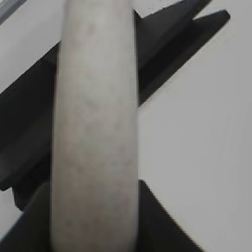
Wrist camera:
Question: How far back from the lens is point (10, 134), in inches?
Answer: 12.5 inches

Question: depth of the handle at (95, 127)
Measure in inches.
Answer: 3.4 inches

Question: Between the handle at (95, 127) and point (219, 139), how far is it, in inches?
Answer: 11.9 inches

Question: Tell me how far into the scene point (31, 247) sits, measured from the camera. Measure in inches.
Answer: 3.3 inches

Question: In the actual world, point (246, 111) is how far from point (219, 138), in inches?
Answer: 1.3 inches

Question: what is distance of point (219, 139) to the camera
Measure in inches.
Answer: 14.8 inches

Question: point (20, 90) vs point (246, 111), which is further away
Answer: point (246, 111)

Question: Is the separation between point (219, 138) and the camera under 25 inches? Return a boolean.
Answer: true

